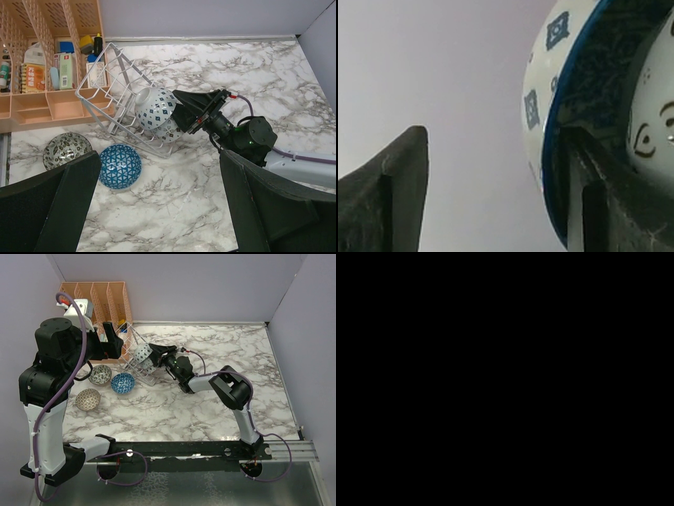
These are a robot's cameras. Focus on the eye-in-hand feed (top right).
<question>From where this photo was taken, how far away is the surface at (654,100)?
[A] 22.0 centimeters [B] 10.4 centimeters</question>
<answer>[B] 10.4 centimeters</answer>
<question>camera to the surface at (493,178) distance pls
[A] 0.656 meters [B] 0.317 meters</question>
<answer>[A] 0.656 meters</answer>
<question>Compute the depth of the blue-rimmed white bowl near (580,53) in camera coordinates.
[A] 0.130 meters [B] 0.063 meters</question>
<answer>[A] 0.130 meters</answer>
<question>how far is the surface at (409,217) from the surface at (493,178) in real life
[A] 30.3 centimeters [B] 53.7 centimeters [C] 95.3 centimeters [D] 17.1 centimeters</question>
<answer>[B] 53.7 centimeters</answer>
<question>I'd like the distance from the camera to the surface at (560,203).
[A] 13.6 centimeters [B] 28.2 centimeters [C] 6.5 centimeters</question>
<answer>[A] 13.6 centimeters</answer>
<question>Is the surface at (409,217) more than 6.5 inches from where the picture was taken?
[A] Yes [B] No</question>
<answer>[B] No</answer>
